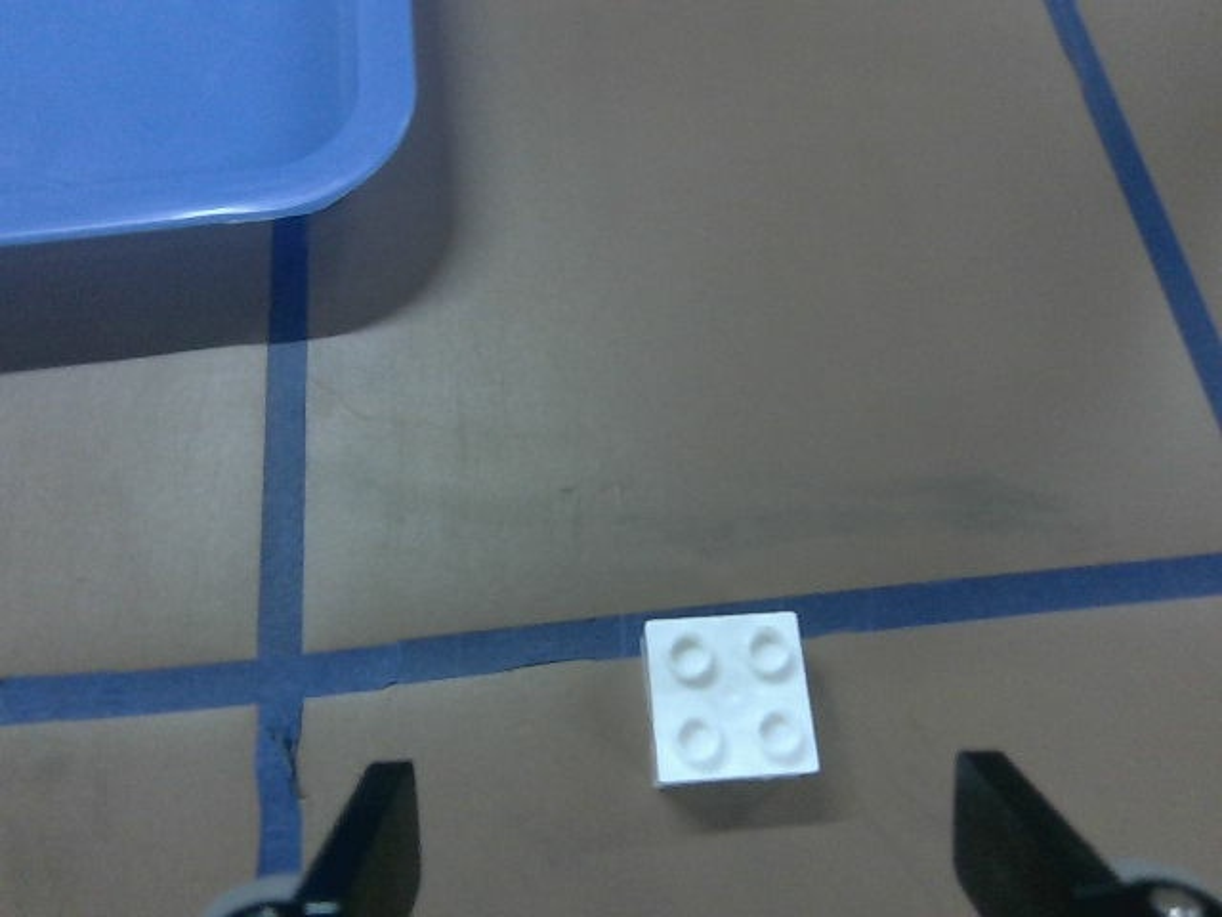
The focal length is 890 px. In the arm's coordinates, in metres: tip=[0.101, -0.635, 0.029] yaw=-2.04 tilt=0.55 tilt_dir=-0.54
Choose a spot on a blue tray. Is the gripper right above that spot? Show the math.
Blue tray: pixel (155, 113)
Going straight down, the gripper lands at: (675, 786)
Offset right in the image ~ -0.142 m
Offset up in the image ~ 0.185 m
Image right, in the arm's axes = (cos(yaw), sin(yaw)) = (cos(-2.04), sin(-2.04)) = (-0.452, -0.892)
Image up, in the arm's axes = (-sin(yaw), cos(yaw)) = (0.892, -0.452)
Move = offset right * image right + offset up * image up = -0.142 * (-0.452, -0.892) + 0.185 * (0.892, -0.452) = (0.229, 0.043) m
Target = tip + move = (0.101, -0.635) + (0.229, 0.043) = (0.330, -0.592) m
Length of the move = sqrt(0.229**2 + 0.043**2) = 0.233 m
Lined up (within 0.02 m)? 0.233 >= 0.02, so no
